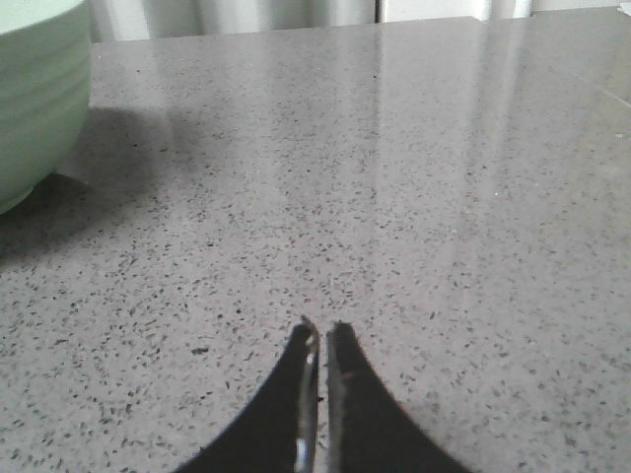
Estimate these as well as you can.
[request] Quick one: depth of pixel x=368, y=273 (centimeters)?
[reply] That's 20.8 centimeters.
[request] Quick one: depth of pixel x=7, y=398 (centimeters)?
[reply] That's 16.1 centimeters.
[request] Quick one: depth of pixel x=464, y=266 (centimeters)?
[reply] That's 20.9 centimeters.
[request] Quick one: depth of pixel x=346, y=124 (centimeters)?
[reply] That's 34.1 centimeters.
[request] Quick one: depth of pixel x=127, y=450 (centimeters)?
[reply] That's 14.5 centimeters.
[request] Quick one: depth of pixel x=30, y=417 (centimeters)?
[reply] That's 15.5 centimeters.
